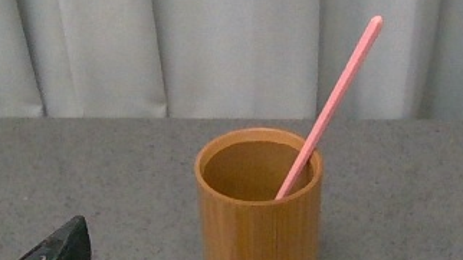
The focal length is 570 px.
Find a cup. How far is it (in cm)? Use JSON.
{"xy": [258, 239], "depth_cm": 34.9}
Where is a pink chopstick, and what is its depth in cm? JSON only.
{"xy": [370, 35], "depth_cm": 35.8}
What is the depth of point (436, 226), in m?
0.502
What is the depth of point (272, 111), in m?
0.652
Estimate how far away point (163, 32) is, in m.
0.626
